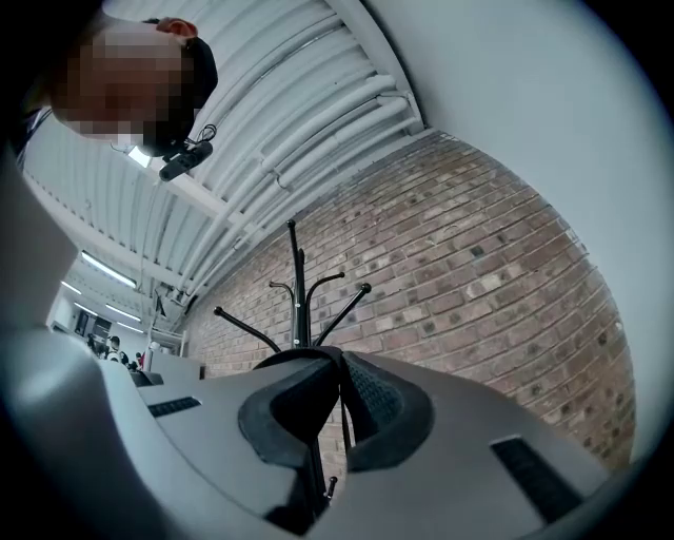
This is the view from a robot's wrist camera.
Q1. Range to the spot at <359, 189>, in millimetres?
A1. 943 mm

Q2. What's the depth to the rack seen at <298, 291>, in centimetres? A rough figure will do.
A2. 42 cm

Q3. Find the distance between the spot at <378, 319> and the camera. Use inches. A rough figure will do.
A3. 21 in

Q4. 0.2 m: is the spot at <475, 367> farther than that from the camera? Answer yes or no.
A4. Yes

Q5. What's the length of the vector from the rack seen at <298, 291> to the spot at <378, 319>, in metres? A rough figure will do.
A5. 0.30 m

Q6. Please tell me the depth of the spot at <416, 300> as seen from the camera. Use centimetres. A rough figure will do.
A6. 50 cm

